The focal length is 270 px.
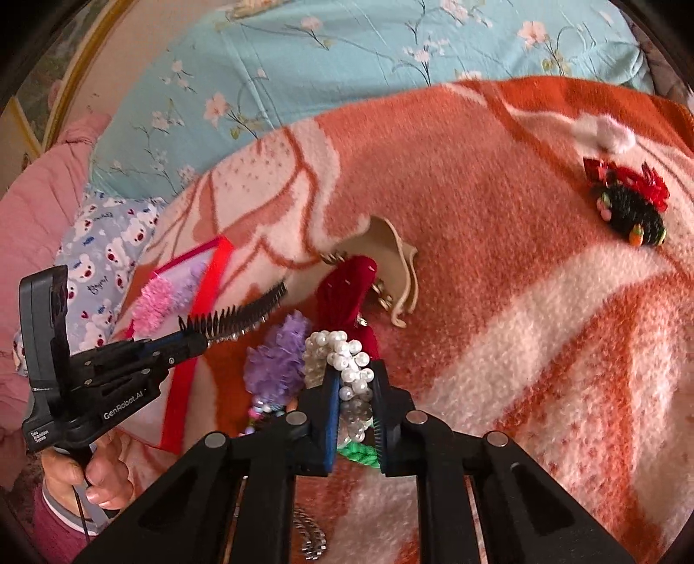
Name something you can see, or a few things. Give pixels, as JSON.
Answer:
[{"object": "white pearl bracelet", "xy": [342, 360]}]

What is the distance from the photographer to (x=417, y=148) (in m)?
0.28

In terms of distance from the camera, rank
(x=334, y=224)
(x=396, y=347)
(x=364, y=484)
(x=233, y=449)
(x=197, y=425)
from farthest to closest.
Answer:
1. (x=334, y=224)
2. (x=197, y=425)
3. (x=396, y=347)
4. (x=364, y=484)
5. (x=233, y=449)

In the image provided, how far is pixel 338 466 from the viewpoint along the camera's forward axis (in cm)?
14.3

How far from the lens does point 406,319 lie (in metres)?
0.19

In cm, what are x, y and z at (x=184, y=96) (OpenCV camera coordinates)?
(-31.7, -37.8, 31.8)

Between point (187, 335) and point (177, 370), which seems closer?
point (187, 335)

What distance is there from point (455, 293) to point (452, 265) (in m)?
0.03

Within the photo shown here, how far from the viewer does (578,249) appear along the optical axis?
138 mm

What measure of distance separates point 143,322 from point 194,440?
0.23 meters

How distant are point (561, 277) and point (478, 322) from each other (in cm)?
6.9

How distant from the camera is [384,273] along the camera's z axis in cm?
19.2

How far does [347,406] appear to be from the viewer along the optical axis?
0.11m

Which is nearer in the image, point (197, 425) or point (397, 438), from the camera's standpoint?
point (397, 438)

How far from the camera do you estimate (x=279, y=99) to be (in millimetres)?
351

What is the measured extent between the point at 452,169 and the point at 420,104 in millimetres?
155

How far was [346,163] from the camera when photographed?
0.34m

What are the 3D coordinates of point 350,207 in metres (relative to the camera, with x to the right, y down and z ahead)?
(-0.003, -0.105, 0.300)
